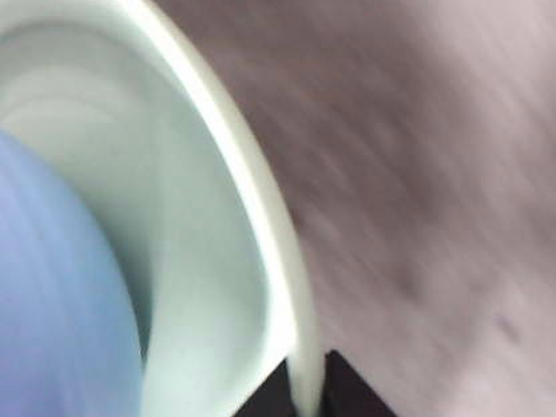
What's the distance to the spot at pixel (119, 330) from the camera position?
5.8 inches.
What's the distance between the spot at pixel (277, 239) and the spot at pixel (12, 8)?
3.8 inches.
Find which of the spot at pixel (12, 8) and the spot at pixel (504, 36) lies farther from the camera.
The spot at pixel (12, 8).
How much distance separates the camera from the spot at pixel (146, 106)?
5.9 inches.
